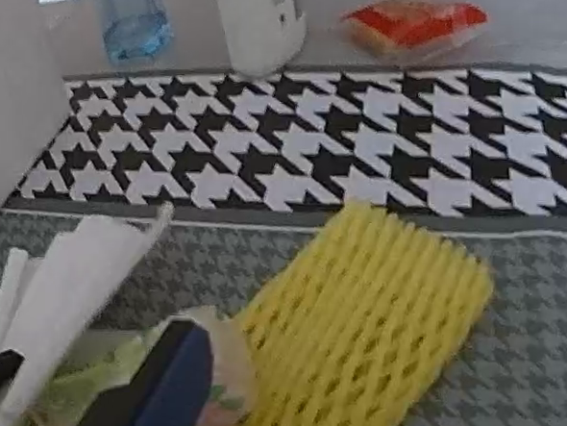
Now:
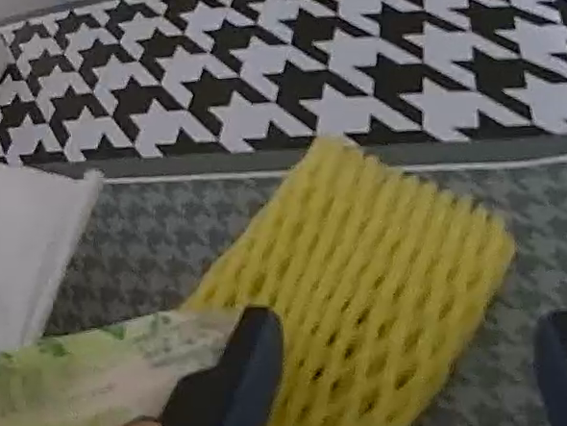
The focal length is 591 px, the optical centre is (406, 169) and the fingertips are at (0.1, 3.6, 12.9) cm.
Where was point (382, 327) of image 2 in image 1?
[394, 335]
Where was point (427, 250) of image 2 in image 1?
[429, 283]
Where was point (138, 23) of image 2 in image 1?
[191, 99]
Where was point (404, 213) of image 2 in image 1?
[412, 257]
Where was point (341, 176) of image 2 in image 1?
[367, 228]
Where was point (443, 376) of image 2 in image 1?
[434, 377]
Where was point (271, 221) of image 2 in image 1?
[310, 258]
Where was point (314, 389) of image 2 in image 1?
[340, 374]
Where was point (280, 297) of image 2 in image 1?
[313, 310]
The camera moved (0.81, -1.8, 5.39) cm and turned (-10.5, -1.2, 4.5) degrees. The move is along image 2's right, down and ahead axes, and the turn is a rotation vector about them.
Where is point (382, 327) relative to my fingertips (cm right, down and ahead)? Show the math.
Same point in image 1: (394, 335)
Lens distortion: small
Without the rotation = (394, 335) rotated by (10.5, 1.2, -4.5) degrees = (415, 223)
Shift in y = 223 − 327 = -104 px
Pixels from centre = 223 − 169 = 54 px
Depth = (focal length × move down − pixels from centre × move ahead) / shift = (591 × (-1.8) − 54 × 5.39) / (-104) = (-1063.8 − 291.06) / (-104) = -1354.86 / (-104) = 13.0 cm
Right of the camera = (x − centre x) × depth / focal length = (382 − 406) × 13.0 / 591 = -0.5 cm
Down from the camera = (y − centre y) × depth / focal length = (327 − 169) × 13.0 / 591 = 3.5 cm
Offset = (right, down, depth) − fingertips = (-0.5, 3.5, 13.0) − (0.1, 3.6, 12.9) = (-0.6, -0.1, 0.1) cm
Between the fingers? yes
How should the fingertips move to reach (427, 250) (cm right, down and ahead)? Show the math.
Same point in image 1: (429, 283)
Lens distortion: small
Without the rotation = (429, 283) rotated by (10.5, 1.2, -4.5) degrees = (445, 171)
Shift in y = 171 − 250 = -79 px
Pixels from centre = 171 − 169 = 2 px
Depth = (focal length × move down − pixels from centre × move ahead) / shift = (591 × (-1.8) − 2 × 5.39) / (-79) = (-1063.8 − 10.78) / (-79) = -1074.58 / (-79) = 13.6 cm
Right of the camera = (x − centre x) × depth / focal length = (427 − 406) × 13.6 / 591 = 0.5 cm
Down from the camera = (y − centre y) × depth / focal length = (250 − 169) × 13.6 / 591 = 1.9 cm
Offset = (right, down, depth) − fingertips = (0.5, 1.9, 13.6) − (0.1, 3.6, 12.9) = (0.4, -1.7, 0.7) cm
Between the fingers? maybe
